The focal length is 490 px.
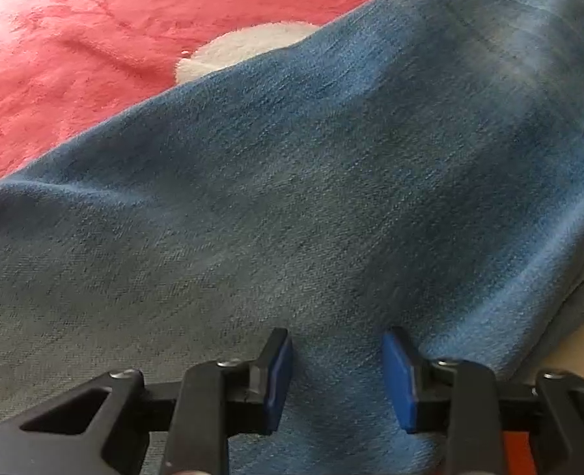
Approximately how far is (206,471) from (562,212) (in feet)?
0.482

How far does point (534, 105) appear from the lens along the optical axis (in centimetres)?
17.4

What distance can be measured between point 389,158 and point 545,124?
6.6 centimetres

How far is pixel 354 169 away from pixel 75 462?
13.8 cm

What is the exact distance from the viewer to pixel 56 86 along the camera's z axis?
0.945 ft

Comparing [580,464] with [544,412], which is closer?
[580,464]

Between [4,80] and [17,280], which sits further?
[4,80]

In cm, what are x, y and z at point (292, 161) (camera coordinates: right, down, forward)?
(0.0, -2.8, 18.3)

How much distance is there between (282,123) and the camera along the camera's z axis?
0.622 feet

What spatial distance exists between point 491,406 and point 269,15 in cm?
26.3

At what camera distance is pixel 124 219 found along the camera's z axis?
172mm

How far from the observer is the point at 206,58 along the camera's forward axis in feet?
0.867

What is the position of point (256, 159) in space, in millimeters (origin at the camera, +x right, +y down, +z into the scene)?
(-13, -29, 185)

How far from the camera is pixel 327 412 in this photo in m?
0.141

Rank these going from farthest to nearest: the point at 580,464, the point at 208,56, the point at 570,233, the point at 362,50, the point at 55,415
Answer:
the point at 208,56 > the point at 362,50 > the point at 570,233 > the point at 55,415 > the point at 580,464

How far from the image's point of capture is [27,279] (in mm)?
160

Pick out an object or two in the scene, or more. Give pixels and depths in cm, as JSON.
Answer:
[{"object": "red flowered blanket", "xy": [83, 18], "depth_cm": 33.6}]

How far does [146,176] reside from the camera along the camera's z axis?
18.3cm
